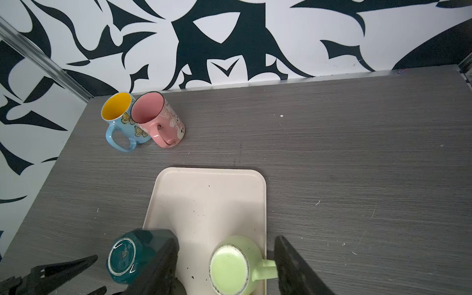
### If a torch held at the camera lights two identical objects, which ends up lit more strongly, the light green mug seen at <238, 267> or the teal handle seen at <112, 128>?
the light green mug

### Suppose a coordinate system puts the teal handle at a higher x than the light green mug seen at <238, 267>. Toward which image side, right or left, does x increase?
left

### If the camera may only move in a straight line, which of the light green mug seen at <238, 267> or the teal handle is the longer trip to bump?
the teal handle

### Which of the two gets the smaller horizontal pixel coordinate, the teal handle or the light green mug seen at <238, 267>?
the teal handle

